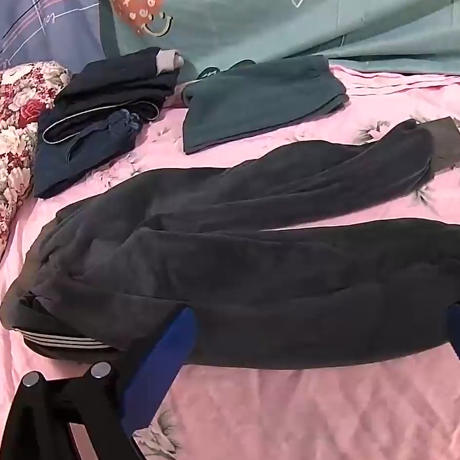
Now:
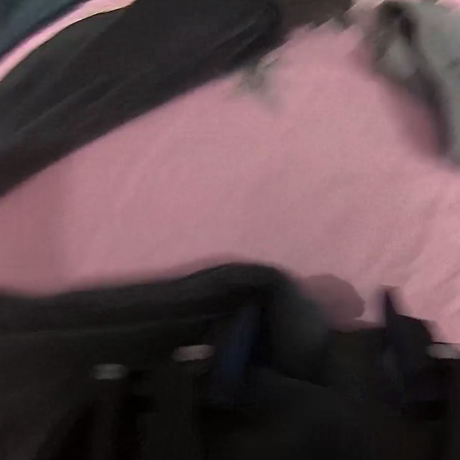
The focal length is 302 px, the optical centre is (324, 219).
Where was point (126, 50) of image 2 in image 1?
[367, 176]
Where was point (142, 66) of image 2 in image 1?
[375, 186]
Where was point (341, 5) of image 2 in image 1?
[458, 159]
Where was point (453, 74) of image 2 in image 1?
out of view
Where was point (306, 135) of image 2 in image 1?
[451, 222]
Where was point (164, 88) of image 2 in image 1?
[383, 198]
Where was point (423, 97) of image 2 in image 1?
out of view
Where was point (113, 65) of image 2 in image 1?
[360, 182]
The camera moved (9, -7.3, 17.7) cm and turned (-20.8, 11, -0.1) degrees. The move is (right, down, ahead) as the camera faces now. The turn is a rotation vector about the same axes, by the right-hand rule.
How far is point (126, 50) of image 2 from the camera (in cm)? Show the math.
In image 1: (367, 176)
Lens distortion: too large to triangulate
Depth: about 11.2 cm
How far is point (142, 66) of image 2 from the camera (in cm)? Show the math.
In image 1: (375, 186)
Lens distortion: too large to triangulate
Depth: about 12.1 cm
